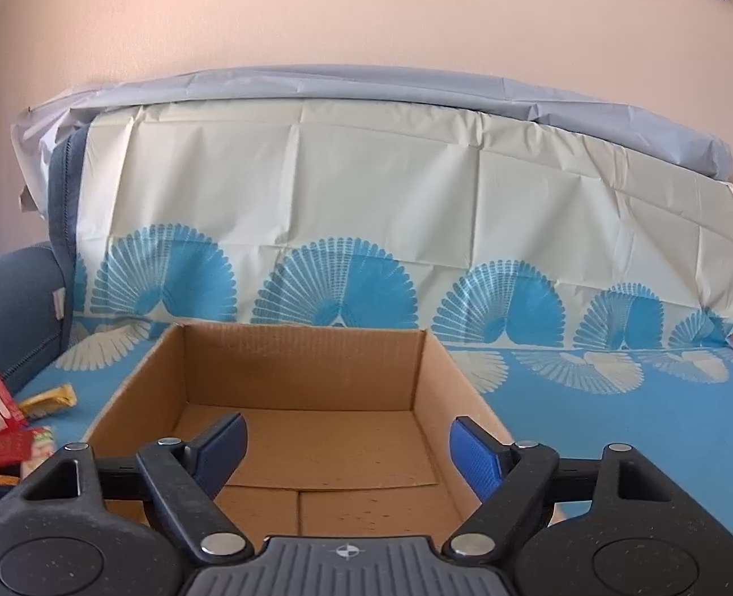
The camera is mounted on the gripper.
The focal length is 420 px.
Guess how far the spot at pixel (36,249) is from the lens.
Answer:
Depth: 60.0cm.
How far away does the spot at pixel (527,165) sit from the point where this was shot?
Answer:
Close to 72.8cm.
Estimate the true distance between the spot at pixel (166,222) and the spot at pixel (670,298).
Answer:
About 103.6cm, straight-line.
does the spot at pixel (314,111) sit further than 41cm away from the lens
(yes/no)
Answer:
yes
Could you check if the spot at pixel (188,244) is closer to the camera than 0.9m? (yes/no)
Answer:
yes
